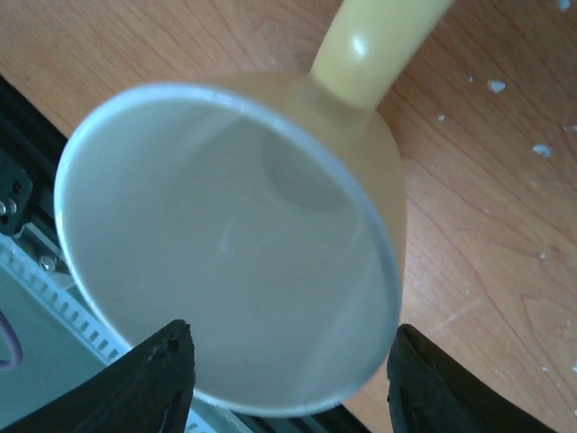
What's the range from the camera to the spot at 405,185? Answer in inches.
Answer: 6.1 inches
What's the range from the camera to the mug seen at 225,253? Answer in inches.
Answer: 5.0 inches
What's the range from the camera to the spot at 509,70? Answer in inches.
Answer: 5.0 inches
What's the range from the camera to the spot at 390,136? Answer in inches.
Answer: 5.6 inches
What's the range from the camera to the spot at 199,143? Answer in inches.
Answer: 4.5 inches
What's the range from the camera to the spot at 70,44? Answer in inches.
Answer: 7.2 inches
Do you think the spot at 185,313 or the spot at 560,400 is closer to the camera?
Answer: The spot at 185,313
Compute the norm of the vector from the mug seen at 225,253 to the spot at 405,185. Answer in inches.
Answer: 3.3 inches
